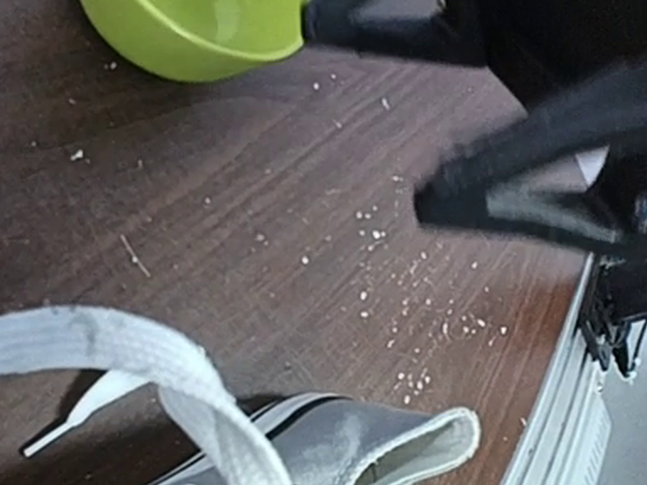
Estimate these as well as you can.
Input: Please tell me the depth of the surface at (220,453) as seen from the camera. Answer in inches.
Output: about 2.9 inches
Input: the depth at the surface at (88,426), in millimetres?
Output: about 171 millimetres
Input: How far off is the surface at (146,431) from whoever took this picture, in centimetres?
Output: about 18.6 centimetres
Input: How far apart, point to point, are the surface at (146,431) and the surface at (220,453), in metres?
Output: about 0.127 metres
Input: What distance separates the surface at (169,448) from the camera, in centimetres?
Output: about 19.0 centimetres
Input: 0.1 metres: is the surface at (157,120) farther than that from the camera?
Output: yes
